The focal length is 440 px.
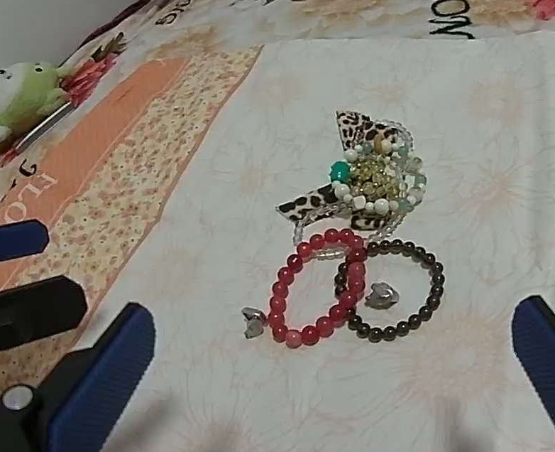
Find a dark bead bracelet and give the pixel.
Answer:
(399, 288)

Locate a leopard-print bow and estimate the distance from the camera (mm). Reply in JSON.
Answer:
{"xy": [308, 204], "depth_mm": 301}

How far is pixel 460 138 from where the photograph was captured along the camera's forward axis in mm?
279

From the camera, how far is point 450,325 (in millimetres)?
208

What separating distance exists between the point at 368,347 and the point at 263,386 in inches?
2.41

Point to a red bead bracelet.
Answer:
(314, 286)

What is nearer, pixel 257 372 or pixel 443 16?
pixel 257 372

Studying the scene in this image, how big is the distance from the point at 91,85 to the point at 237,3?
250 millimetres

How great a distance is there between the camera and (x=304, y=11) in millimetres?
492

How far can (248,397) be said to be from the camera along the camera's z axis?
227 millimetres

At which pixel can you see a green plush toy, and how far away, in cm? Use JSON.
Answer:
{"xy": [6, 114], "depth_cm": 55.4}

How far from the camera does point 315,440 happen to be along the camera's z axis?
19.8 cm

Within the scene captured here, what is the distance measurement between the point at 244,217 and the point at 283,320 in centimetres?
9.3

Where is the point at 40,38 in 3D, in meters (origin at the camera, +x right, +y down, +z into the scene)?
(-0.474, -0.344, 0.700)

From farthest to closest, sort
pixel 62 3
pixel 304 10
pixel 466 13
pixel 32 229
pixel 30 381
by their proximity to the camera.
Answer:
1. pixel 62 3
2. pixel 304 10
3. pixel 466 13
4. pixel 30 381
5. pixel 32 229

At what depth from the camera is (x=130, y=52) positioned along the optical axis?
0.598 meters

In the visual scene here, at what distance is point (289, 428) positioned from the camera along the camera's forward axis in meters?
0.207

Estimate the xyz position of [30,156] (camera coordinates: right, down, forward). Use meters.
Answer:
(-0.305, -0.076, 0.466)

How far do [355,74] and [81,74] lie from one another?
0.542 meters

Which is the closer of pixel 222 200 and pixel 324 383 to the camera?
pixel 324 383

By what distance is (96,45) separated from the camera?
0.751 metres
